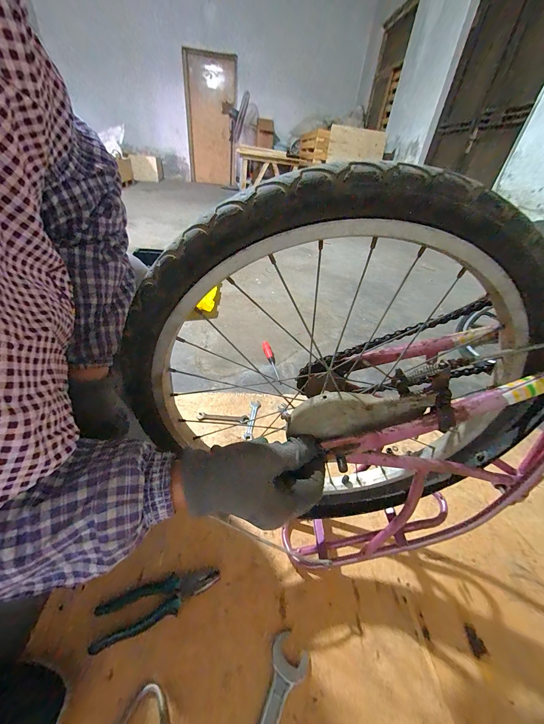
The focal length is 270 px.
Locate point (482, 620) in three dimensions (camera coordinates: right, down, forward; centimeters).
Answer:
(37.9, 46.7, 48.2)

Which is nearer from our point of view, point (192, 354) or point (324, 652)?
point (324, 652)

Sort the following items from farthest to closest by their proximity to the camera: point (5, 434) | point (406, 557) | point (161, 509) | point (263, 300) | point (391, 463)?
point (263, 300) → point (406, 557) → point (391, 463) → point (161, 509) → point (5, 434)

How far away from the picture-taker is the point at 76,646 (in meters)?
0.401

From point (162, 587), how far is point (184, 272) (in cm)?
53.9

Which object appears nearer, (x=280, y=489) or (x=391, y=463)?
(x=280, y=489)

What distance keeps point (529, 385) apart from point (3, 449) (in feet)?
1.375

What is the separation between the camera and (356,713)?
385 millimetres

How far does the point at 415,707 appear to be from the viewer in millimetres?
395

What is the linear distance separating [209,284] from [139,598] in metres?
0.544

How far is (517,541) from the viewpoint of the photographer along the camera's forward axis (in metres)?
0.590

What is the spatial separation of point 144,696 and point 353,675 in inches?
12.10

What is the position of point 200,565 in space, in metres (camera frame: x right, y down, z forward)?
(-0.133, 0.378, 0.496)

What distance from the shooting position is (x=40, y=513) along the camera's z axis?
19.6 centimetres

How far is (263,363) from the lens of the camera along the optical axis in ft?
3.418

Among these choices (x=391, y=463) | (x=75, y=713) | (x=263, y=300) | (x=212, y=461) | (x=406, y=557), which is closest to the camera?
(x=212, y=461)

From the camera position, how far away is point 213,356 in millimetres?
1043

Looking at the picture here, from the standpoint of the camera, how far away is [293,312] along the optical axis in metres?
1.369

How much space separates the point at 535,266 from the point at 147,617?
68.1 centimetres

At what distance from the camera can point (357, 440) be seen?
27.3 cm

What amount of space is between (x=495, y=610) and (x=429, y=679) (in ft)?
0.614

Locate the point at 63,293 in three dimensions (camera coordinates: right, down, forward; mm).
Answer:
(-192, -63, 246)
